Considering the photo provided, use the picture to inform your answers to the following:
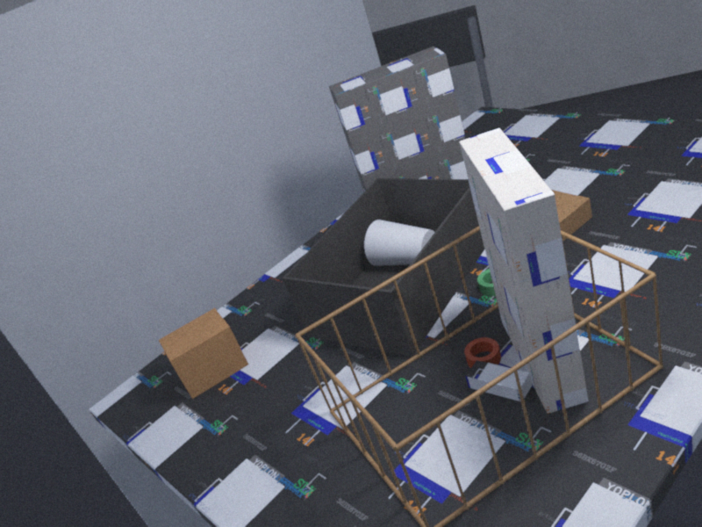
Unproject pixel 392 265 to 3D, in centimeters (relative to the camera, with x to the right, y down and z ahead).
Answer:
(7.4, 0.4, 119.5)

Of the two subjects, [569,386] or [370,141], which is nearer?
[569,386]

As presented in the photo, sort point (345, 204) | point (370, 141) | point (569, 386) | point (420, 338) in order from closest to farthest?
point (569, 386)
point (420, 338)
point (370, 141)
point (345, 204)

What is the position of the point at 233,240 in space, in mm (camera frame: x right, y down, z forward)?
(-283, -56, 1634)

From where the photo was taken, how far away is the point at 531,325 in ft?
2.47

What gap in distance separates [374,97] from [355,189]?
2.326 ft

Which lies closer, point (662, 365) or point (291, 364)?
point (662, 365)

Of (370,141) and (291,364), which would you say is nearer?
(291,364)

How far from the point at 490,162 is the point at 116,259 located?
95.0cm

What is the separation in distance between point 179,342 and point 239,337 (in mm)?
132

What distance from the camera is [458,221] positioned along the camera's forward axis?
3.505 ft

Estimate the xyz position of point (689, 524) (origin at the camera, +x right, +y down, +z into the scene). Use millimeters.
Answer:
(735, 567, 1470)

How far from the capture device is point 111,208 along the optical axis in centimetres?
141.0

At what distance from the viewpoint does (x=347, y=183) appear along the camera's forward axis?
1845mm

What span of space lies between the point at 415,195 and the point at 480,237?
0.470ft

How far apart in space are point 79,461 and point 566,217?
1865 millimetres

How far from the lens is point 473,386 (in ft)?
2.94

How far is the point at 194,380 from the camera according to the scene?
105.2 cm

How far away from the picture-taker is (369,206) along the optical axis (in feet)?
3.97

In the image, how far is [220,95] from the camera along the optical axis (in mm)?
1528

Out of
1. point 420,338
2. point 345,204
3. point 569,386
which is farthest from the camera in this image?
point 345,204

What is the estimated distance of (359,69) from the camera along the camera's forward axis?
5.872ft

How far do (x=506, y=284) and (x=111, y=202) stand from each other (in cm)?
91.7
